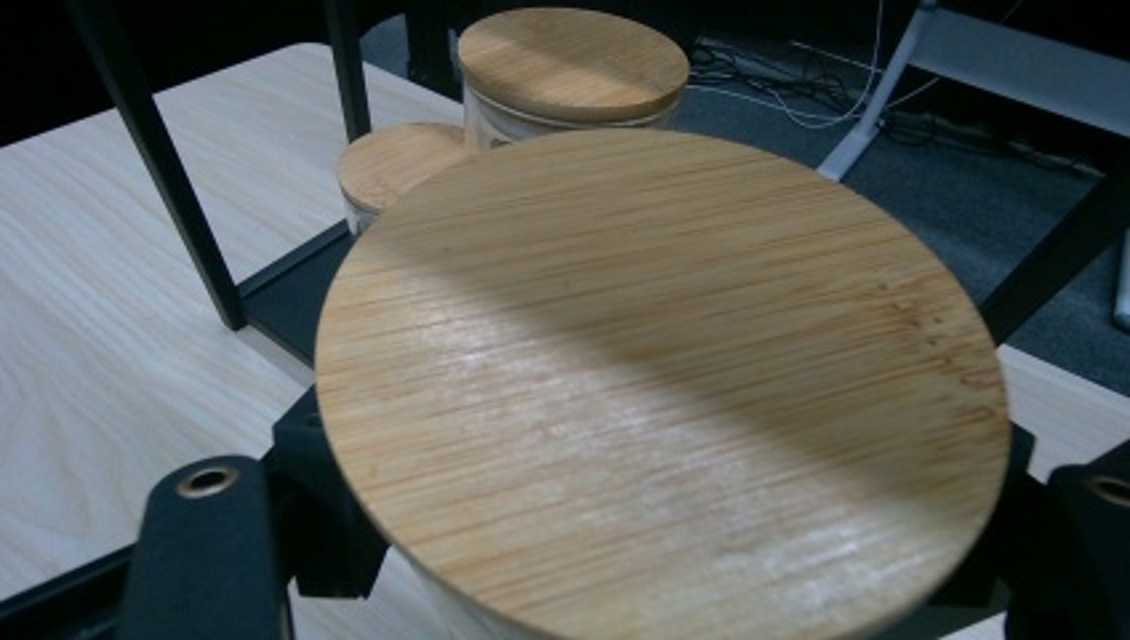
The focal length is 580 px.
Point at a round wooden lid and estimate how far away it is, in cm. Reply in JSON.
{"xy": [571, 65], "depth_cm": 16.1}
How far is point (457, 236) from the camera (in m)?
0.080
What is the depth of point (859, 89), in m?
1.893
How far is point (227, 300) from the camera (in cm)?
28.6
